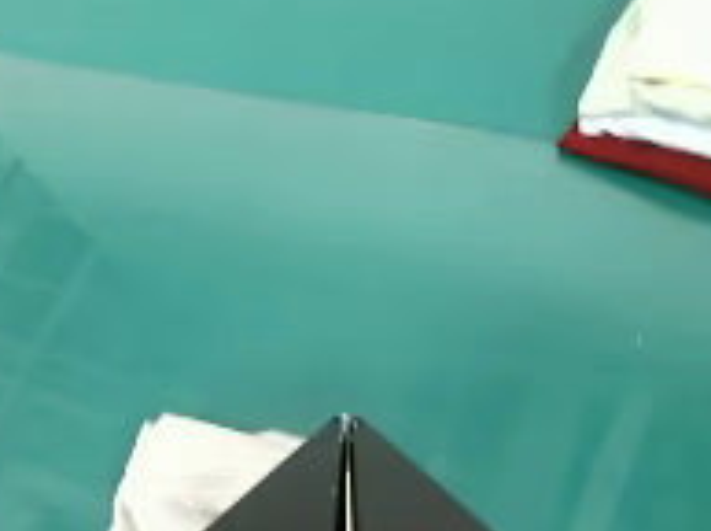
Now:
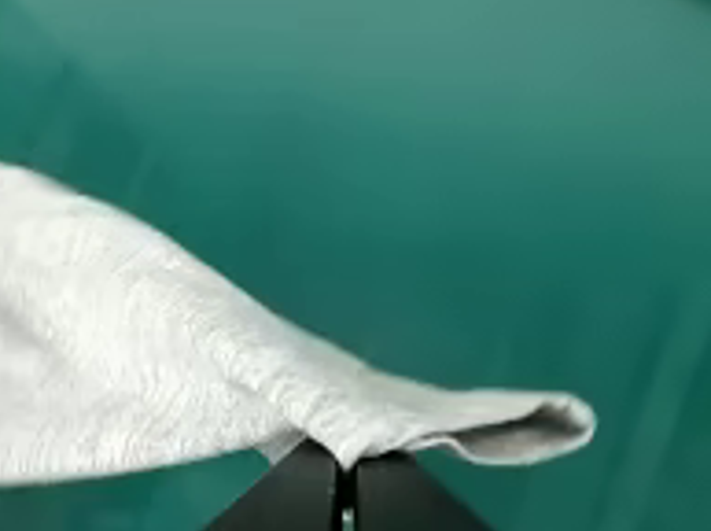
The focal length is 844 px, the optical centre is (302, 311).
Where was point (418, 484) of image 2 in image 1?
on the gripper
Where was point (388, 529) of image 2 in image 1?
on the gripper
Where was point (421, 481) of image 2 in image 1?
on the gripper
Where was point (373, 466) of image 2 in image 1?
on the gripper
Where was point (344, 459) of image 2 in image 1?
moved
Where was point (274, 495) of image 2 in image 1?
on the gripper
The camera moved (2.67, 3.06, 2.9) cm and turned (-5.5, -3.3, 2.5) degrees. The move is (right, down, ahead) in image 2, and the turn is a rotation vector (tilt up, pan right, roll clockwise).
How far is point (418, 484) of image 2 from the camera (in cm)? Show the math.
Match in image 1: it moves with the camera, so can't triangulate
Estimated depth ≈ 13.1 cm
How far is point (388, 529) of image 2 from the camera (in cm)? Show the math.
Match in image 1: it moves with the camera, so can't triangulate
Estimated depth ≈ 11.6 cm
